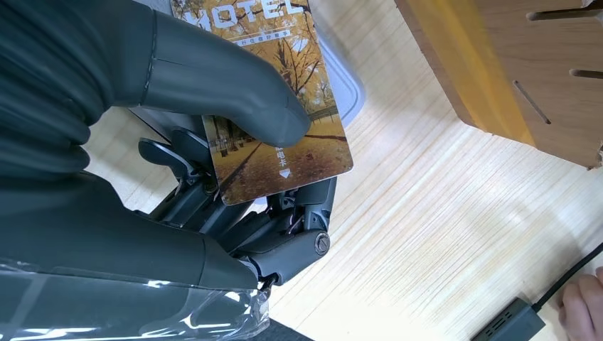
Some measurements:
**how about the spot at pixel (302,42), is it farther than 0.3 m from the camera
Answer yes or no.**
no

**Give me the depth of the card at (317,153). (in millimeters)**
127

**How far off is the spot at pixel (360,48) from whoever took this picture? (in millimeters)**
192

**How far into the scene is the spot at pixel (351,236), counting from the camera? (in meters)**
0.239

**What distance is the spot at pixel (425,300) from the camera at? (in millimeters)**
286

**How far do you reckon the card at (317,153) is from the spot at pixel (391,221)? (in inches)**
5.6

